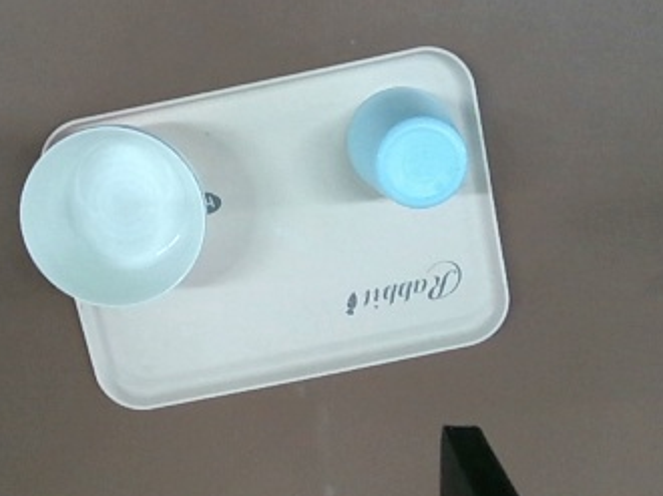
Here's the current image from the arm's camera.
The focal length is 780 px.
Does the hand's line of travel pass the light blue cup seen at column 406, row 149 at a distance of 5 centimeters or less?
no
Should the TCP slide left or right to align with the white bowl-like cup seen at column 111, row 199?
left
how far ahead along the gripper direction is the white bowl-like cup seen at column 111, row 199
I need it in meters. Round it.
around 0.38 meters
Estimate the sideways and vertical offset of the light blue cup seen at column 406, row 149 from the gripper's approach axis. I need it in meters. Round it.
0.09 meters right and 0.04 meters up
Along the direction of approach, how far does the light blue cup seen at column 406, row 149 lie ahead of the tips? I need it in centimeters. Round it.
around 30 centimeters
